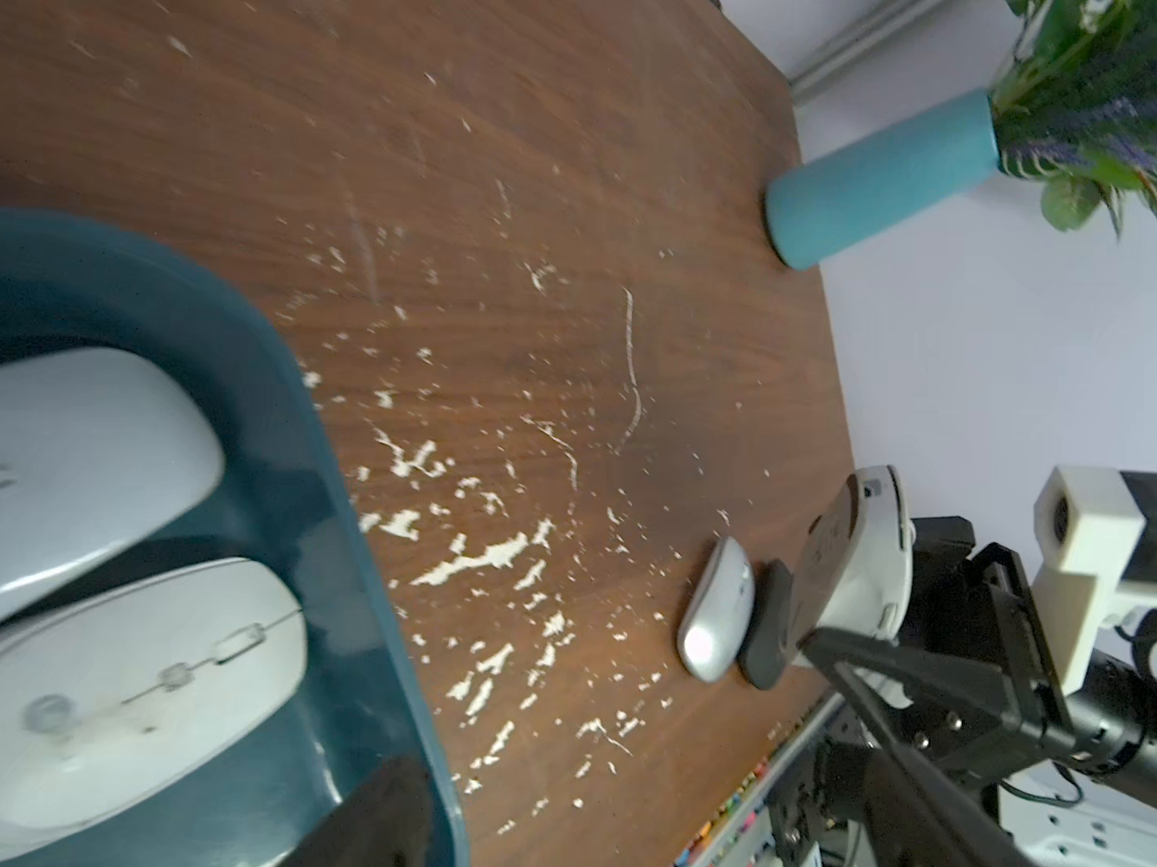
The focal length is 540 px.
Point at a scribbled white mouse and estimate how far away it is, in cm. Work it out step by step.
Position in the image: (90, 707)
Endpoints: (41, 615), (124, 811)
Apparent size = √((124 - 41)² + (811 - 615)²) = 213 px
Physical size ≈ 5.6 cm
Distance from the camera = focal length × physical size / apparent size = 540 × 5.6 / 213 = 14.2 cm
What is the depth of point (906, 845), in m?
0.083
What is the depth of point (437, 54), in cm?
29.9
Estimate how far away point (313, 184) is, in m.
0.241
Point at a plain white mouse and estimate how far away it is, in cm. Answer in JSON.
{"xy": [23, 482], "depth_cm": 14.6}
